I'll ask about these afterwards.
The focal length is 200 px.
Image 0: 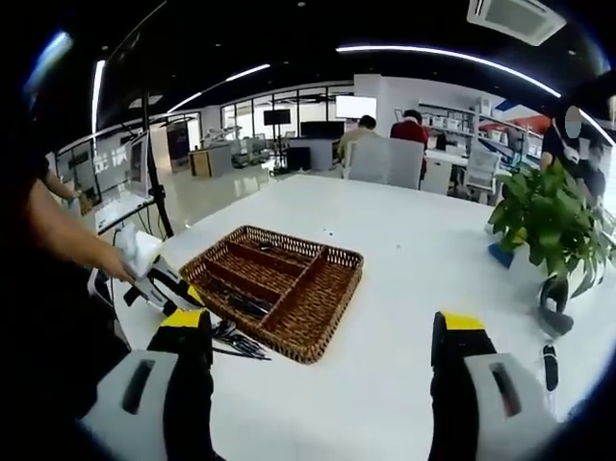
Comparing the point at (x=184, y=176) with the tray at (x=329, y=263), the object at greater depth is the point at (x=184, y=176).
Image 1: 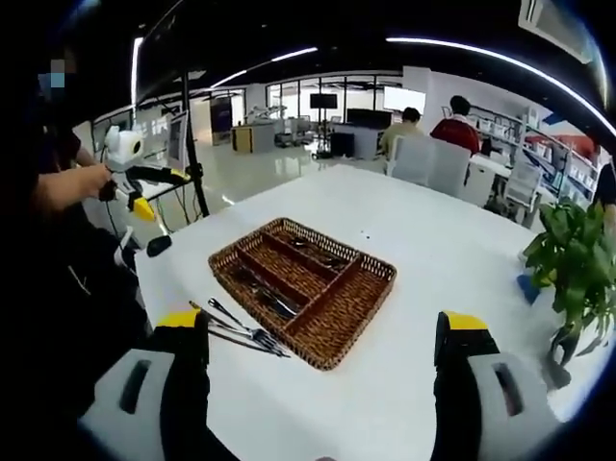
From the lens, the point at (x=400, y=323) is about 0.35 metres away.
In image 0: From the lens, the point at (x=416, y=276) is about 0.45 metres away.
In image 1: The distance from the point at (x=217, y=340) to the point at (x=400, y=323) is 0.35 metres.
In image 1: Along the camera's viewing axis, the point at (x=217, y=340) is 0.30 metres out.
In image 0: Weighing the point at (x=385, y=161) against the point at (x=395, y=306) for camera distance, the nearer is the point at (x=395, y=306).
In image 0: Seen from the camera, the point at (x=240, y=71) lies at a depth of 3.59 metres.
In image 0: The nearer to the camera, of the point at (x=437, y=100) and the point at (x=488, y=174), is the point at (x=488, y=174).
